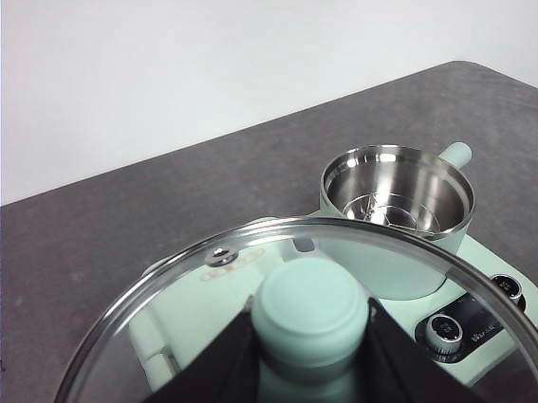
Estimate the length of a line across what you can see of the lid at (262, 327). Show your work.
Actual span: about 15.3 cm
Edges: (94, 327), (535, 327)
Span in the image = 535 - 94 = 441 px
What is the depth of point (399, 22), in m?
0.89
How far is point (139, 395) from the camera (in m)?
0.15
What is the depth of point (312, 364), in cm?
10.2
